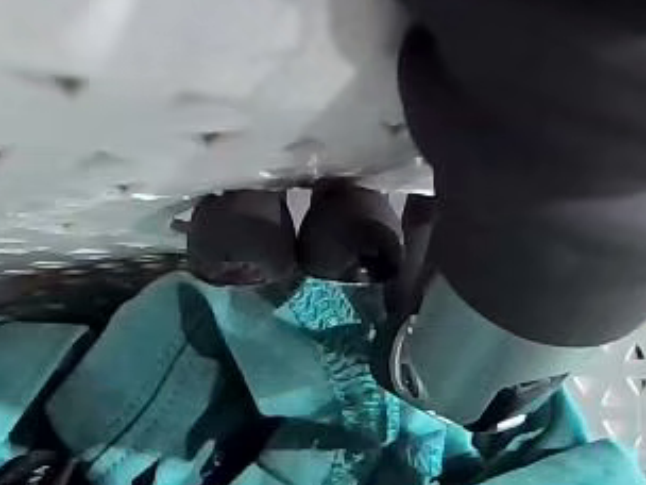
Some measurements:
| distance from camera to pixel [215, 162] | 95 millimetres |
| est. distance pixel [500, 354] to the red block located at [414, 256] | no red block in this image |
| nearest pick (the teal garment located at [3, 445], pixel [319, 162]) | pixel [319, 162] |
